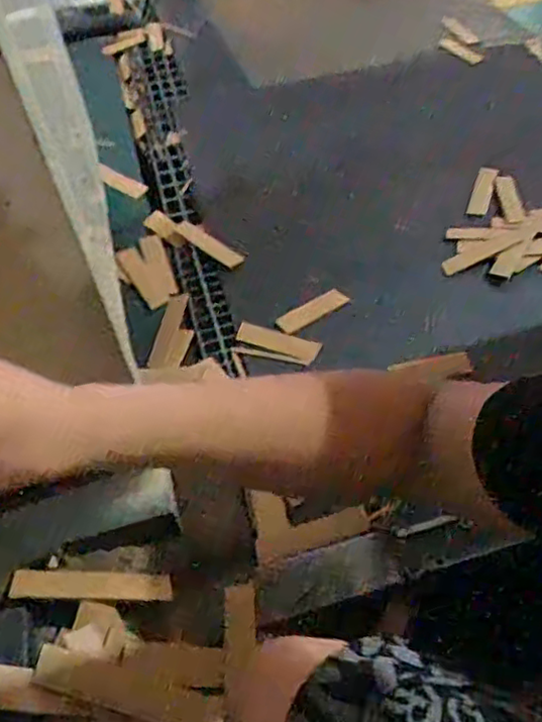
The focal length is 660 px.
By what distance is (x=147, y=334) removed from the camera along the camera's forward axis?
122.7 centimetres

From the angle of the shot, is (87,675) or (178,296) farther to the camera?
(178,296)

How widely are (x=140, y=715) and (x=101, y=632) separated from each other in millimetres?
101

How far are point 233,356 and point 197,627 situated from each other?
475 millimetres

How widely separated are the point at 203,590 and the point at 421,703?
0.39 m

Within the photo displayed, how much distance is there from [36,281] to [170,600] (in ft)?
1.45

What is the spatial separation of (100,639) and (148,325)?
1.933ft

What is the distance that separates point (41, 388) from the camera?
330mm

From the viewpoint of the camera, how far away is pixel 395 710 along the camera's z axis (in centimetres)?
52.8

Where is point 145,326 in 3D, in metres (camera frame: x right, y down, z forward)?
(-0.231, -0.064, 1.229)

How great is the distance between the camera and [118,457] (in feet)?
1.04

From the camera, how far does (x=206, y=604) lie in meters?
0.85

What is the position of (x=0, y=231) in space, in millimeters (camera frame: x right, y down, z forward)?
(-235, -113, 579)

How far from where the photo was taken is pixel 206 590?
2.829 ft

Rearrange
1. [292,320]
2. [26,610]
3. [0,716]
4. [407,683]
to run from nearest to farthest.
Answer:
[407,683], [0,716], [26,610], [292,320]

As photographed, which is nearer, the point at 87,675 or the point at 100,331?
the point at 100,331

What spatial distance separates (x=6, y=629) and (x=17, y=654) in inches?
1.21

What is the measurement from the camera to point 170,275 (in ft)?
4.24

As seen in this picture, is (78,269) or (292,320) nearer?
(78,269)

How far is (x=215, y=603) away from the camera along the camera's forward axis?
0.85 meters

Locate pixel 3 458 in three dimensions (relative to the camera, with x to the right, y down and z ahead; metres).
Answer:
(-0.115, 0.042, 0.288)

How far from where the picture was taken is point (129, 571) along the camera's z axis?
848mm

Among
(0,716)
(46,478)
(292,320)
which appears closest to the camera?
(46,478)
